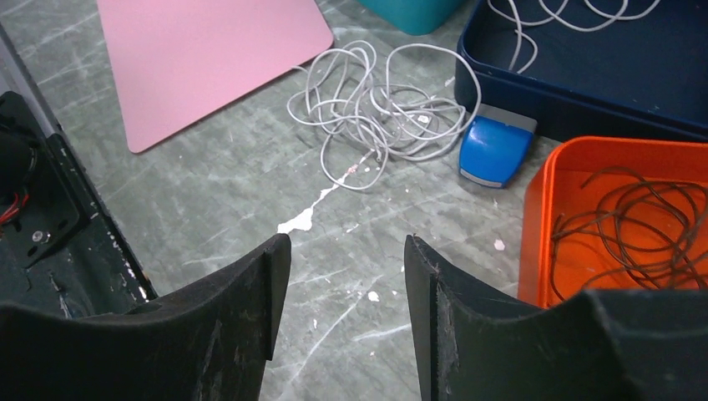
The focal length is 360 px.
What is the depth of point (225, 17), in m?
0.36
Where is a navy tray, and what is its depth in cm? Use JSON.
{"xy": [613, 83], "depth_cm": 26.3}
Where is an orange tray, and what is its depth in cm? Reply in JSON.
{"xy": [662, 159], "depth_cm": 20.9}
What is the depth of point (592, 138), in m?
0.20
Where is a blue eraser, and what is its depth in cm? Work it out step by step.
Pixel: (498, 139)
Edges: (478, 183), (509, 112)
Size in pixels = √((509 − 478)² + (183 − 112)²) = 77 px
Real size ≈ 5.4 cm
Depth = focal length × real size ÷ size in pixels = 360 × 5.4 ÷ 77 = 25.2 cm
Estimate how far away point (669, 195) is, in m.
0.23
